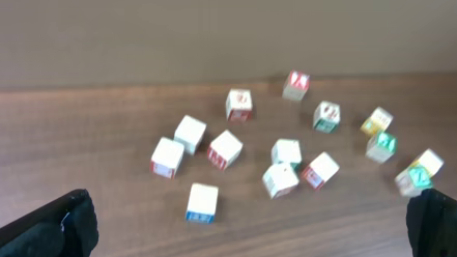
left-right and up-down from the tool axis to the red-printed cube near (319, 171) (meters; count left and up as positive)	[-0.079, -0.212]
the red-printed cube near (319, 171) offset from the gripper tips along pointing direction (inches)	10.6
